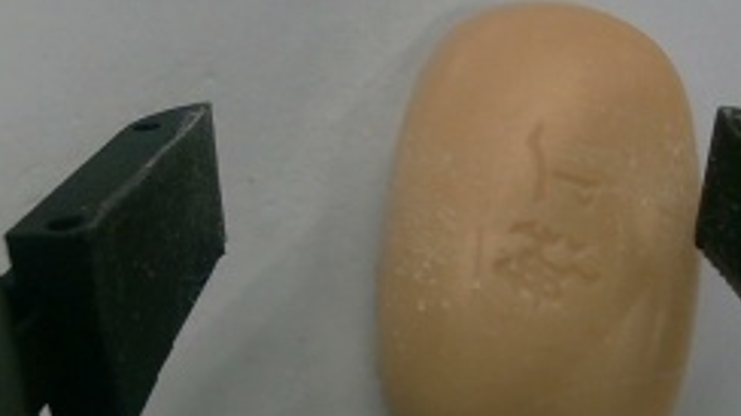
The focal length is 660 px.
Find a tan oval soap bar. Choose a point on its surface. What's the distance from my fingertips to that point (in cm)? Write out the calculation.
Where the fingertips would meet: at (448, 132), depth ≈ 10.8 cm
Tan oval soap bar: at (539, 265), depth ≈ 11.1 cm
Forward = object depth - fingertip depth = 11.1 - 10.8 = 0.3 cm
Right of the fingertips ≈ 1.5 cm
Down from the fingertips ≈ 2.2 cm
Total distance = sqrt(forward^2 + right^2 + down^2) = sqrt(0.3^2 + 1.5^2 + 2.2^2) = 2.7 cm
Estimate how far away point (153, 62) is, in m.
0.15
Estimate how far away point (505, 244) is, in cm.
11.2
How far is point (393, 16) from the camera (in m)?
0.15
